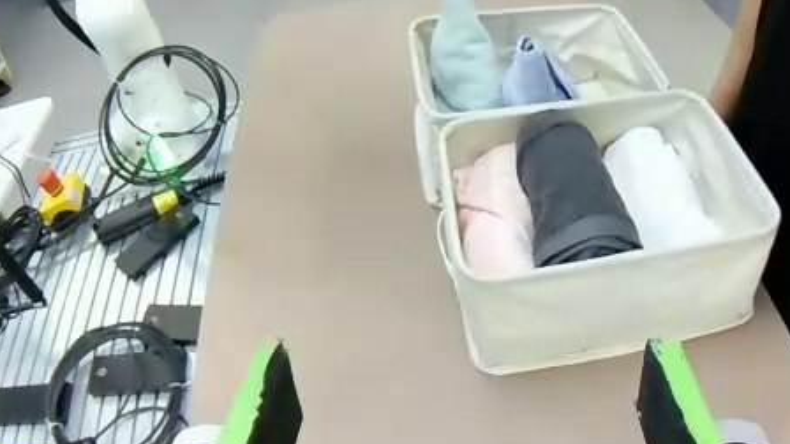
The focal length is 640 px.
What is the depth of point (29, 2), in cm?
384.8
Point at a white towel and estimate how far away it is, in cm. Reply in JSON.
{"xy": [653, 180], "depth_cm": 63.5}
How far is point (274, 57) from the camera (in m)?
1.046
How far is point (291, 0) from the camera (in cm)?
321.1
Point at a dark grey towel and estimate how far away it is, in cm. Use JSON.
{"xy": [582, 221], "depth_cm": 52.2}
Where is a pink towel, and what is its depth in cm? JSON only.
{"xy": [496, 217], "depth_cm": 61.0}
